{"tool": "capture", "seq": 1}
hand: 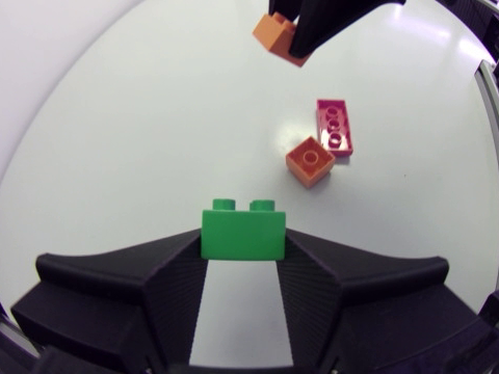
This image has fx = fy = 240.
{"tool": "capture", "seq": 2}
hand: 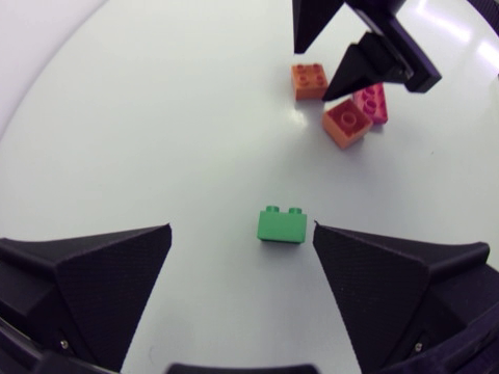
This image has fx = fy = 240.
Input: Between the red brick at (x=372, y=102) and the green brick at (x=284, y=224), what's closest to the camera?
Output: green brick
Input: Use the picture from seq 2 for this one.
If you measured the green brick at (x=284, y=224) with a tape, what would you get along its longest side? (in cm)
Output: 3.2
